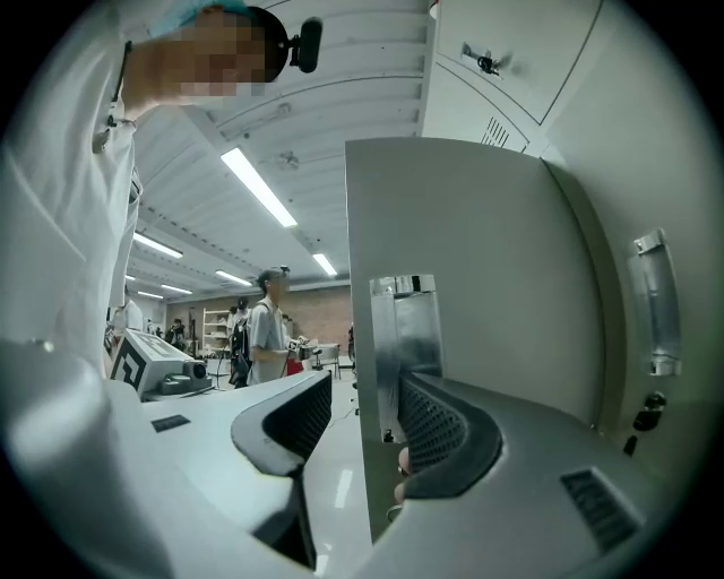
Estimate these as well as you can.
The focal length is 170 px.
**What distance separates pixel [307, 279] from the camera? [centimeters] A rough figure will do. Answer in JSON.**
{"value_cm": 473}

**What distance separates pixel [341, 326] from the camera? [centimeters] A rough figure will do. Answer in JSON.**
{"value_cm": 471}

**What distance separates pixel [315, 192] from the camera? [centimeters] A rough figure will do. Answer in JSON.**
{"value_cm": 202}

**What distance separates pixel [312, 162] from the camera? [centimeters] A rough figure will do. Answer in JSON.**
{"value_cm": 156}

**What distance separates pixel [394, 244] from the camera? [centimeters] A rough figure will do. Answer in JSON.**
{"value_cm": 11}

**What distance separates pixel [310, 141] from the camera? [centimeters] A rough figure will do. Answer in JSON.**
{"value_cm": 131}

